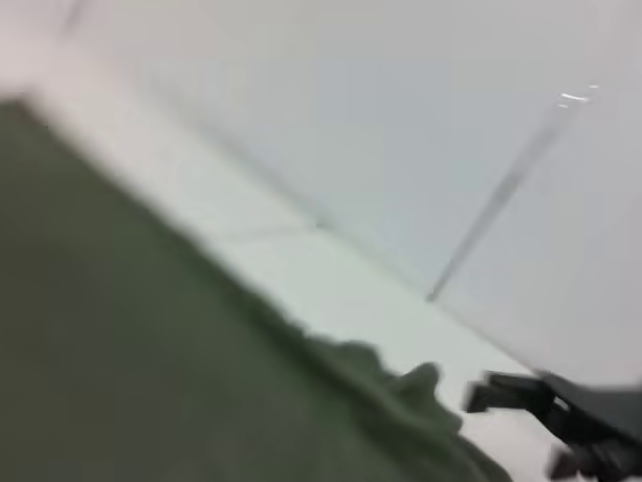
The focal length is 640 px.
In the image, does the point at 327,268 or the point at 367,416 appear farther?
the point at 327,268

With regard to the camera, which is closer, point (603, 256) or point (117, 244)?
point (117, 244)

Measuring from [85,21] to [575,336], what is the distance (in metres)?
0.760

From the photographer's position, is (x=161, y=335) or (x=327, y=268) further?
(x=327, y=268)

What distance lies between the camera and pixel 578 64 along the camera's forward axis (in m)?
0.714

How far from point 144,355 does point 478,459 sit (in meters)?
0.256

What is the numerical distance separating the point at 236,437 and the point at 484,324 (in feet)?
1.594

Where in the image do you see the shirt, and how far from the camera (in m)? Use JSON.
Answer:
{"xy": [138, 358], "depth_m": 0.377}

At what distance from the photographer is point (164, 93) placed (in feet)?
2.757

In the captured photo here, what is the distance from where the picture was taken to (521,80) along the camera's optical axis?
29.14 inches

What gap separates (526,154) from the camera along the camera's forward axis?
0.745 meters

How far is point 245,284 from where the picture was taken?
1.739 ft

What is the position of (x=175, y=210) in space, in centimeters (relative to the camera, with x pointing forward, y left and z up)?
(58.0, 13.3, 2.8)

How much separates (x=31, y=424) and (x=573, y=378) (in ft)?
2.046

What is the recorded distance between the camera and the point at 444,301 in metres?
0.795

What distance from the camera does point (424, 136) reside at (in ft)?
2.604

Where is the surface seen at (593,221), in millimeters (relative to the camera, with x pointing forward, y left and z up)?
(724, -303, 22)

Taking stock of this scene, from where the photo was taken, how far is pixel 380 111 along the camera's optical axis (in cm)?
81.5
